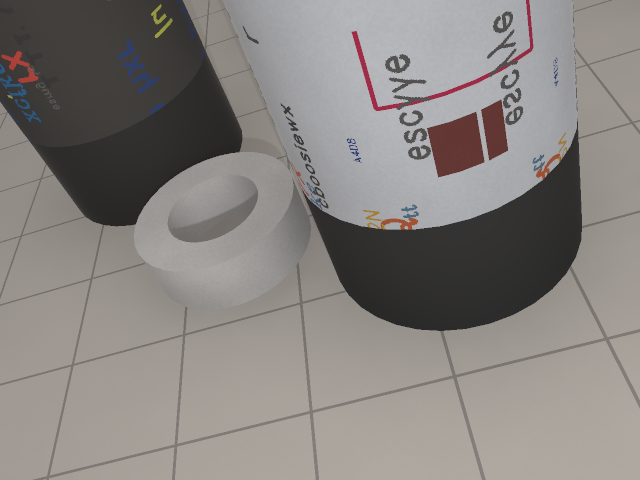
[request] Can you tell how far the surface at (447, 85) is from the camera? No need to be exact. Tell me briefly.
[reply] It's about 13 centimeters away.
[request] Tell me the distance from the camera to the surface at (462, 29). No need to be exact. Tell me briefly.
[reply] Maybe 12 centimeters.
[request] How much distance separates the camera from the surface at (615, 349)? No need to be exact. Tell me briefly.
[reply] It's 17 centimeters away.
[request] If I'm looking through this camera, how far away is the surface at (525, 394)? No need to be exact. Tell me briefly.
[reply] It's 17 centimeters away.
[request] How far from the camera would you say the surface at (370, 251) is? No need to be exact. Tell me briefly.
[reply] Maybe 17 centimeters.
